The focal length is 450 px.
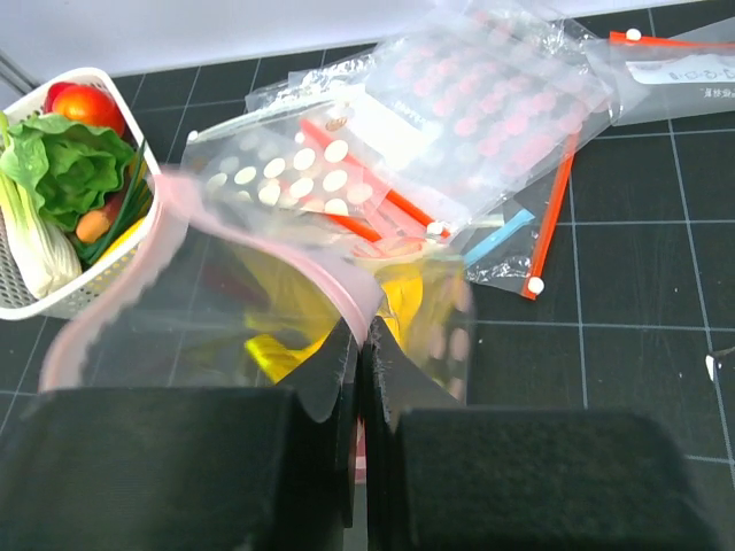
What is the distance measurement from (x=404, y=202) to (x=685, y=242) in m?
0.27

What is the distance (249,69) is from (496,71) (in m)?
0.36

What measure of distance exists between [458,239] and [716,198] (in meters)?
0.25

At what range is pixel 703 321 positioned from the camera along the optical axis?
0.39 m

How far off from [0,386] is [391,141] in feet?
1.82

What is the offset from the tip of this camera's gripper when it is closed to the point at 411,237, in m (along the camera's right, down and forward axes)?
(0.047, -0.057, 0.318)

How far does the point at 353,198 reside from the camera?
48.8cm

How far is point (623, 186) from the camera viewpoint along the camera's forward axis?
1.502 ft

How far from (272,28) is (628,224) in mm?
545

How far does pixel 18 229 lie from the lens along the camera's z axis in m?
0.50

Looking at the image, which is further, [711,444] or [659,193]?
[659,193]

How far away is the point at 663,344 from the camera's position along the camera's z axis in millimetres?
392

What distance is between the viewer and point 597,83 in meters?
0.48

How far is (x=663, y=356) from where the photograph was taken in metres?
0.39

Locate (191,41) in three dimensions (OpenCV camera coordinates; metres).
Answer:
(-0.274, -0.359, 0.686)

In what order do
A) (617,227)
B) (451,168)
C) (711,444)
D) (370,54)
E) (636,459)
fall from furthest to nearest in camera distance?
1. (370,54)
2. (451,168)
3. (617,227)
4. (711,444)
5. (636,459)

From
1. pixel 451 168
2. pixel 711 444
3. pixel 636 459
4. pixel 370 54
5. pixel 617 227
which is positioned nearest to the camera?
pixel 636 459

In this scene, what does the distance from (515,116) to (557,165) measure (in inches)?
3.09

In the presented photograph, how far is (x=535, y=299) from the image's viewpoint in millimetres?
433

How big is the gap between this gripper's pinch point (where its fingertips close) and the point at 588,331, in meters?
0.33

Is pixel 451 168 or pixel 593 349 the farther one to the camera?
pixel 451 168

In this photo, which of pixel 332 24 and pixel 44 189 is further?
pixel 332 24

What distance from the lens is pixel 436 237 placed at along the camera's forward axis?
1.483 ft

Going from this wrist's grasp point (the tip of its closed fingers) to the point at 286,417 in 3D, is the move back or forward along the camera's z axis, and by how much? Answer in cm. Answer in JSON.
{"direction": "back", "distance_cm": 11.5}

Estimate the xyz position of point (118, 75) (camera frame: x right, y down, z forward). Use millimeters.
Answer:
(-413, -330, 734)

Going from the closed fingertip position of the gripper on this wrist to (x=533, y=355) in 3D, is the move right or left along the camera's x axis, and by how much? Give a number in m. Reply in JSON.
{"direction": "right", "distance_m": 0.154}

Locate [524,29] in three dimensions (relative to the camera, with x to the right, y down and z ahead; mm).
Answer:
(188, -298, 541)
